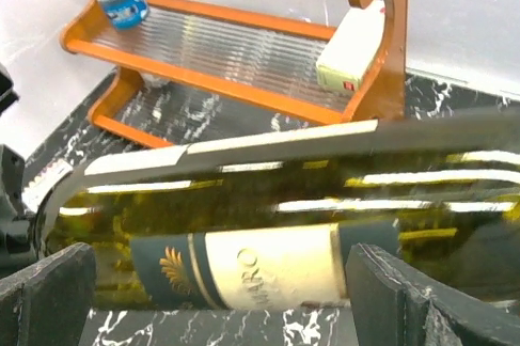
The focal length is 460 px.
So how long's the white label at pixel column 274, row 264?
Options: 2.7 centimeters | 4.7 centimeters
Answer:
4.7 centimeters
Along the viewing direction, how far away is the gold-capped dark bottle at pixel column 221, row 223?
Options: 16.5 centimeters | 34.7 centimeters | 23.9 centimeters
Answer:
16.5 centimeters
